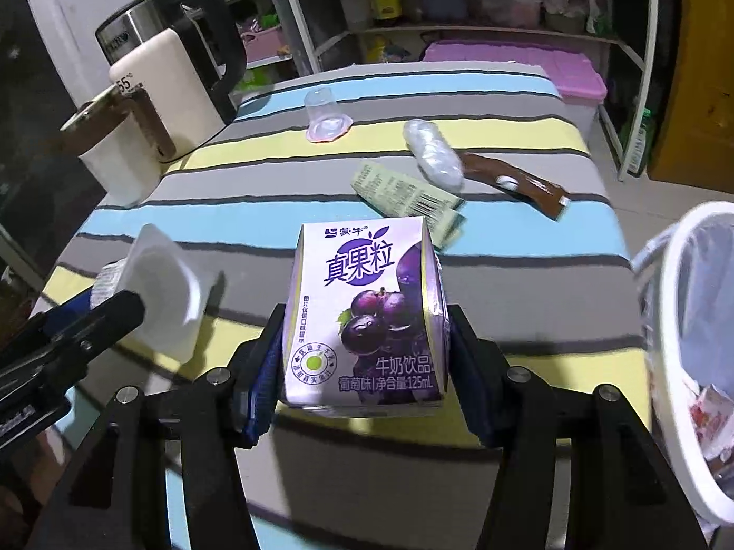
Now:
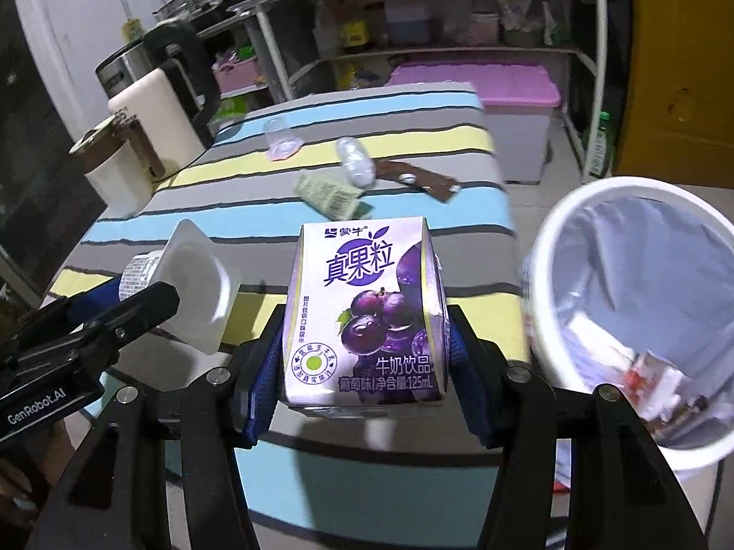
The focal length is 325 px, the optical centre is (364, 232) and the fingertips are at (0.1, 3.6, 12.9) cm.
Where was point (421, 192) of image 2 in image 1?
[522, 201]
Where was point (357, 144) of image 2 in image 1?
[434, 130]
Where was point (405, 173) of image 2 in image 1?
[502, 174]
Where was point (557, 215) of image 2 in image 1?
[673, 244]
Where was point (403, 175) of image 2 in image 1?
[501, 177]
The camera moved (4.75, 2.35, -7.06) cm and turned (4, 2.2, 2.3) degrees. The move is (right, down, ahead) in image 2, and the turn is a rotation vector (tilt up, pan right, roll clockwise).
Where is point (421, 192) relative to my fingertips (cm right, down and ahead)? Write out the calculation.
Match in image 1: (522, 201)
Lens distortion: too large to triangulate
Depth ≈ 26.9 cm
Right of the camera = (x - centre x) · depth / focal length = (421 - 364) · 26.9 / 325 = 4.7 cm
Down from the camera = (y - centre y) · depth / focal length = (192 - 232) · 26.9 / 325 = -3.3 cm
Offset = (right, down, depth) - fingertips = (4.7, -3.3, 26.9) - (0.1, 3.6, 12.9) = (4.6, -6.9, 14.0) cm
Between the fingers? no
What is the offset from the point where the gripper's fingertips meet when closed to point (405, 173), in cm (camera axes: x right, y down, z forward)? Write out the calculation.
Match in image 1: (502, 174)
Lens distortion: too large to triangulate
Depth ≈ 27.7 cm
Right of the camera = (x - centre x) · depth / focal length = (405 - 364) · 27.7 / 325 = 3.5 cm
Down from the camera = (y - centre y) · depth / focal length = (173 - 232) · 27.7 / 325 = -5.0 cm
Offset = (right, down, depth) - fingertips = (3.5, -5.0, 27.7) - (0.1, 3.6, 12.9) = (3.4, -8.6, 14.8) cm
Between the fingers? no
